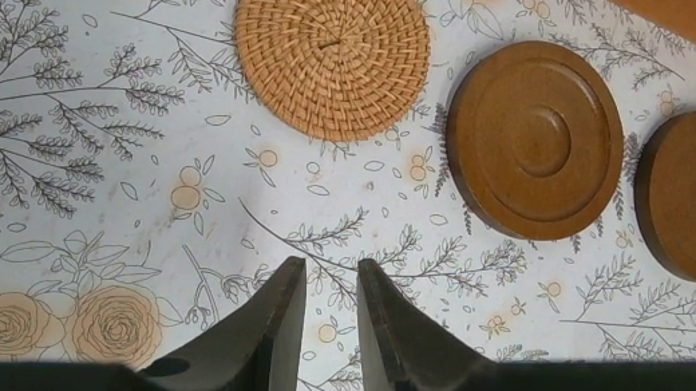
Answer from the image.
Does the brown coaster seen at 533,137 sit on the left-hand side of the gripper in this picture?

Nope.

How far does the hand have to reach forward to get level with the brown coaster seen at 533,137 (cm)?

12.9 cm forward.

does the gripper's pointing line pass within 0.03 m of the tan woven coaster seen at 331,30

Yep.

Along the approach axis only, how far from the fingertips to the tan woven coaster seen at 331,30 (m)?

That'd be 0.145 m.

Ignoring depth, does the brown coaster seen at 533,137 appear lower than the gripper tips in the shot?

Nope.

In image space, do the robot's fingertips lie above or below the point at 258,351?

The robot's fingertips appear above the point at 258,351 in the camera image.

